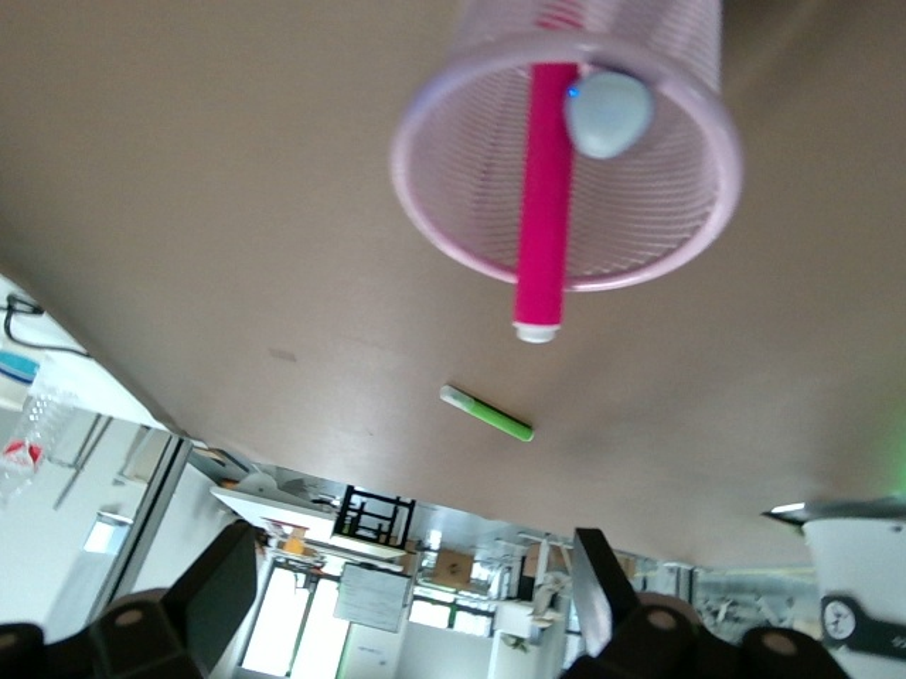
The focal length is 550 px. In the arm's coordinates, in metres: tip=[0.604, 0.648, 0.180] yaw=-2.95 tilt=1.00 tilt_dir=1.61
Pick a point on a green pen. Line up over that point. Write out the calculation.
Green pen: at (450, 395)
Going straight down, the gripper lands at: (523, 121)
Offset right in the image ≈ -0.033 m
Offset up in the image ≈ -0.344 m
Image right, in the arm's axes = (cos(yaw), sin(yaw)) = (cos(-2.95), sin(-2.95)) = (-0.982, -0.190)
Image up, in the arm's axes = (-sin(yaw), cos(yaw)) = (0.190, -0.982)
Move = offset right × image right + offset up × image up = -0.033 × (-0.982, -0.190) + (-0.344) × (0.190, -0.982) = (-0.033, 0.344) m
Target = tip + move = (0.604, 0.648) + (-0.033, 0.344) = (0.571, 0.992) m
Length of the move = √((-0.033)² + 0.344²) = 0.346 m
Lined up already (within 0.02 m)? 0.346 ≥ 0.02, so no
